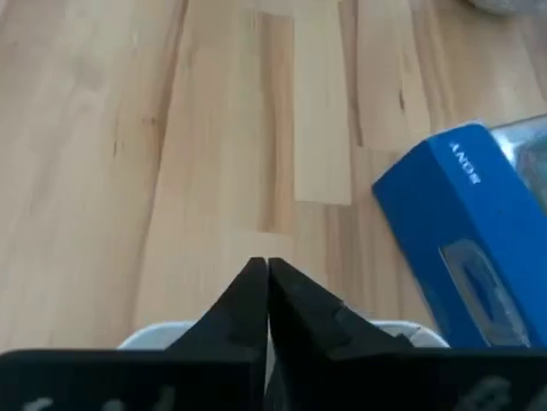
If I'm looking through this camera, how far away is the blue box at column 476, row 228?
About 20.0 centimetres.
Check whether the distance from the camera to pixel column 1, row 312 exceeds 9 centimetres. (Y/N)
Y
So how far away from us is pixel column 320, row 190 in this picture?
Roughly 27.1 centimetres.
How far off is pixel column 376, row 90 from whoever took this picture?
I'd say 31.2 centimetres.
